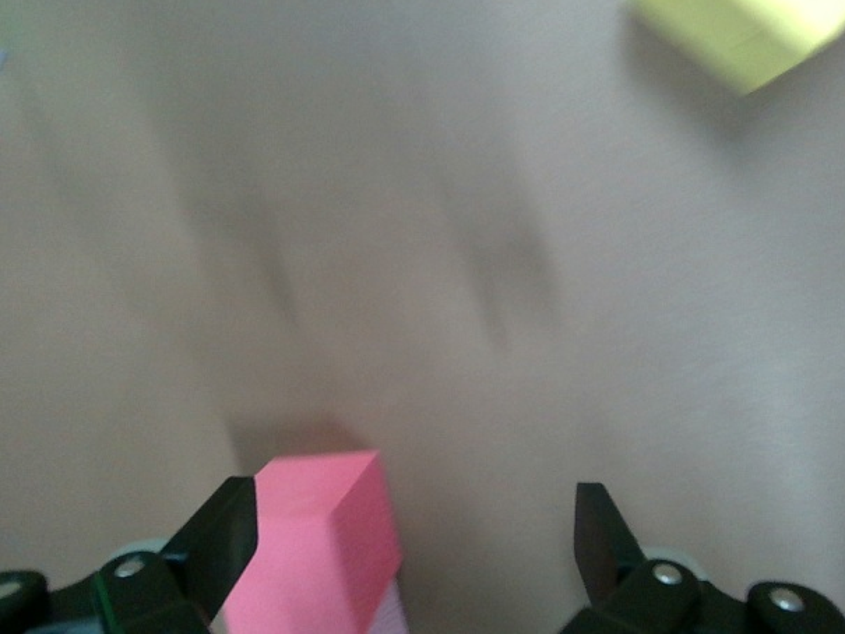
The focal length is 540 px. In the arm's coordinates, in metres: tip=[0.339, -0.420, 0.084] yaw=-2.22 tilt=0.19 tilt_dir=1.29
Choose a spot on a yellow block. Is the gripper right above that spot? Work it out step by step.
Yellow block: pixel (749, 20)
Going straight down, the gripper lands at: (464, 407)
Gap right in the image ~ 0.101 m
Gap up in the image ~ 0.147 m
Image right, in the arm's axes = (cos(yaw), sin(yaw)) = (cos(-2.22), sin(-2.22)) = (-0.605, -0.797)
Image up, in the arm's axes = (-sin(yaw), cos(yaw)) = (0.797, -0.605)
Move = gap right * image right + gap up * image up = 0.101 * (-0.605, -0.797) + 0.147 * (0.797, -0.605) = (0.056, -0.169) m
Target = tip + move = (0.339, -0.420) + (0.056, -0.169) = (0.395, -0.589) m
Distance to move = sqrt(0.056**2 + (-0.169)**2) = 0.178 m
Lined up (within 0.02 m)? 0.178 >= 0.02, so no
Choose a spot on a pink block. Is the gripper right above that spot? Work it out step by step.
Pink block: pixel (317, 577)
Going straight down, the gripper lands at: (464, 407)
Gap right in the image ~ -0.047 m
Gap up in the image ~ -0.048 m
Image right, in the arm's axes = (cos(yaw), sin(yaw)) = (cos(-2.22), sin(-2.22)) = (-0.605, -0.797)
Image up, in the arm's axes = (-sin(yaw), cos(yaw)) = (0.797, -0.605)
Move = gap right * image right + gap up * image up = -0.047 * (-0.605, -0.797) + (-0.048) * (0.797, -0.605) = (-0.010, 0.066) m
Target = tip + move = (0.339, -0.420) + (-0.010, 0.066) = (0.329, -0.354) m
Distance to move = sqrt((-0.010)**2 + 0.066**2) = 0.067 m
Lined up (within 0.02 m)? 0.067 >= 0.02, so no
